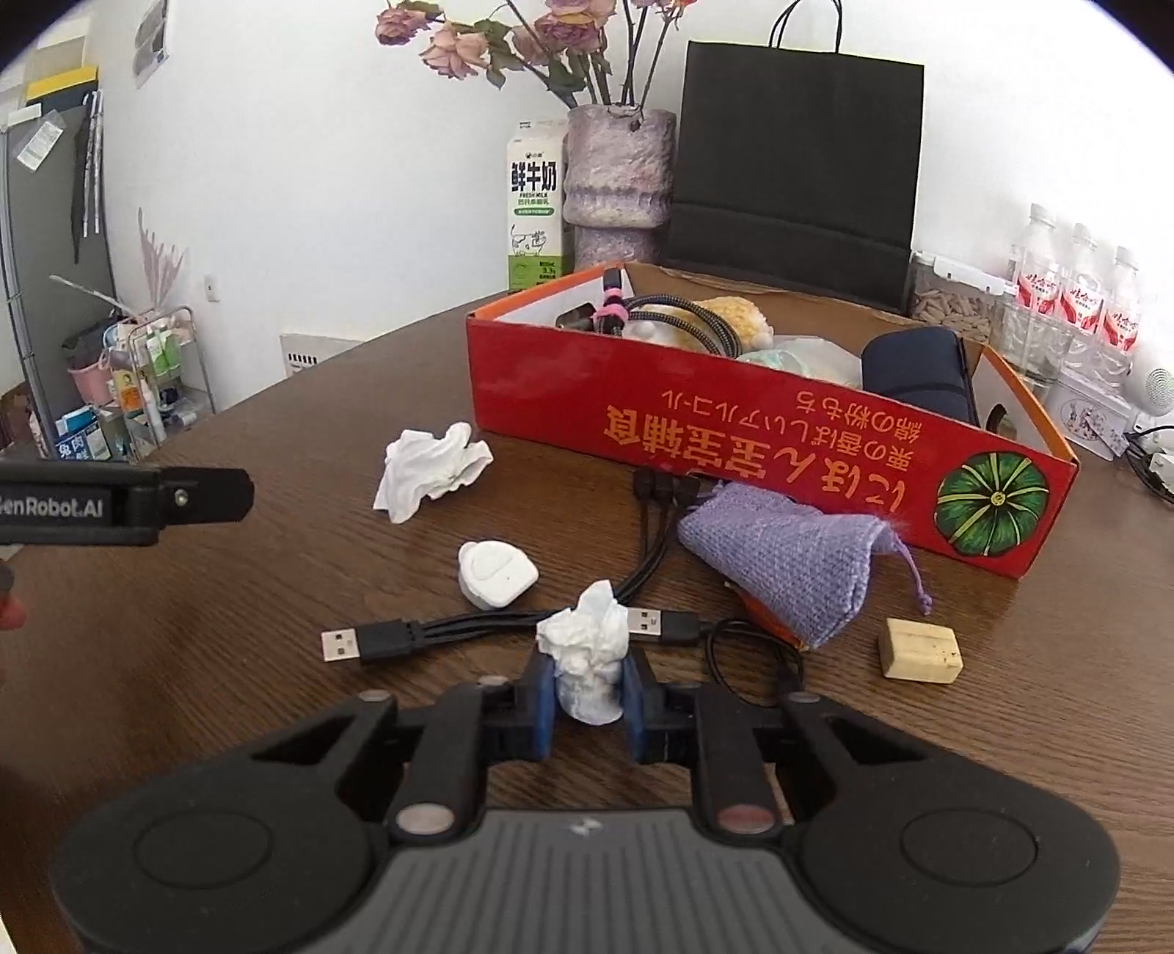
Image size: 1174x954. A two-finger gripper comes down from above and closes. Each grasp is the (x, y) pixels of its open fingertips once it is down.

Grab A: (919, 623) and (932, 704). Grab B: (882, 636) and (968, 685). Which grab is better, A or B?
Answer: A

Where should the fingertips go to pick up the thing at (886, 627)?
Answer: [[929, 617], [952, 715]]

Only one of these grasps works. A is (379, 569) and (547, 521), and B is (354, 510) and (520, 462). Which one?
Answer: B

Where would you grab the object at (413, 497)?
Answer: [[371, 514], [506, 470]]

